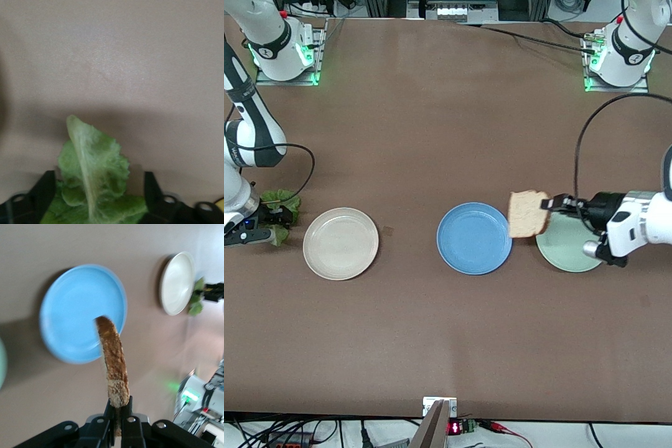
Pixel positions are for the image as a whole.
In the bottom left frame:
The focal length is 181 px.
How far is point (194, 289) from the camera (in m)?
0.736
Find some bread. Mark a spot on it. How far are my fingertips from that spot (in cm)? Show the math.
Where the fingertips would meet: pixel (120, 406), depth ~ 16.4 cm
Bread: pixel (113, 363), depth ~ 13.5 cm
Ahead = object depth - fingertip depth = 13.5 - 16.4 = -2.9 cm
Right of the fingertips ~ -0.4 cm
Down from the fingertips ~ -4.3 cm
Distance = sqrt(ahead**2 + right**2 + down**2) = sqrt((-2.9)**2 + (-0.4)**2 + (-4.3)**2) = 5.2 cm
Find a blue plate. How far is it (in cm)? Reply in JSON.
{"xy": [74, 303], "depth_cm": 35.5}
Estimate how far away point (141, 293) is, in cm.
50.4
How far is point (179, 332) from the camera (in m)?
0.758
